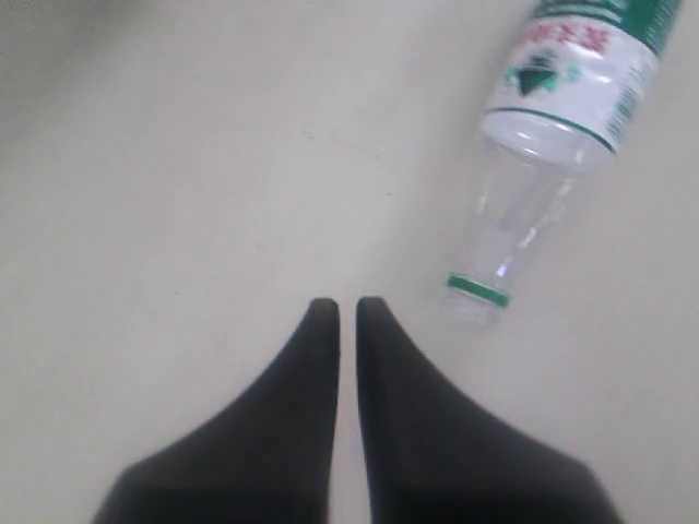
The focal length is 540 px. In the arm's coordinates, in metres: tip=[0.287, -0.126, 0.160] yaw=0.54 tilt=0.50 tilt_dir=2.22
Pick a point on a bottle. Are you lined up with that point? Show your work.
Bottle: pixel (571, 86)
Going straight down, the gripper lands at: (370, 338)
Offset right in the picture ≈ 0.098 m
Offset up in the picture ≈ 0.123 m
Picture right, in the arm's axes = (cos(yaw), sin(yaw)) = (cos(0.54), sin(0.54)) = (0.858, 0.514)
Picture up, in the arm's axes = (-sin(yaw), cos(yaw)) = (-0.514, 0.858)
Move = offset right · picture right + offset up · picture up = 0.098 · (0.858, 0.514) + 0.123 · (-0.514, 0.858) = (0.021, 0.156) m
Goal = tip + move = (0.287, -0.126) + (0.021, 0.156) = (0.308, 0.030) m
Length of the move = √(0.021² + 0.156²) = 0.157 m
Lined up (within 0.02 m)? 0.157 ≥ 0.02, so no
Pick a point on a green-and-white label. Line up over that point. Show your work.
Green-and-white label: pixel (583, 60)
Going straight down, the gripper lands at: (370, 338)
Offset right in the picture ≈ 0.105 m
Offset up in the picture ≈ 0.136 m
Picture right, in the arm's axes = (cos(yaw), sin(yaw)) = (cos(0.54), sin(0.54)) = (0.858, 0.514)
Picture up, in the arm's axes = (-sin(yaw), cos(yaw)) = (-0.514, 0.858)
Move = offset right · picture right + offset up · picture up = 0.105 · (0.858, 0.514) + 0.136 · (-0.514, 0.858) = (0.020, 0.171) m
Goal = tip + move = (0.287, -0.126) + (0.020, 0.171) = (0.307, 0.045) m
Length of the move = √(0.020² + 0.171²) = 0.172 m
Lined up before the move (within 0.02 m)? 0.172 ≥ 0.02, so no
